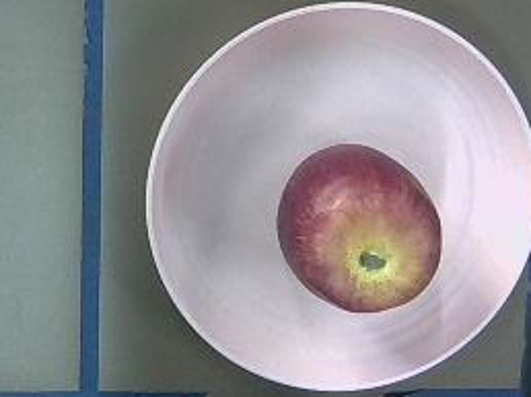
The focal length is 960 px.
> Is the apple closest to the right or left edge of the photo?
Right
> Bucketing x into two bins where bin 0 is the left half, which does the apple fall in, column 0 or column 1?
Column 1
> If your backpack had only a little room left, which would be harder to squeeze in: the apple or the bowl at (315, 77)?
The bowl
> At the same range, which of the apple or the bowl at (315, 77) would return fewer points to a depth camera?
The apple
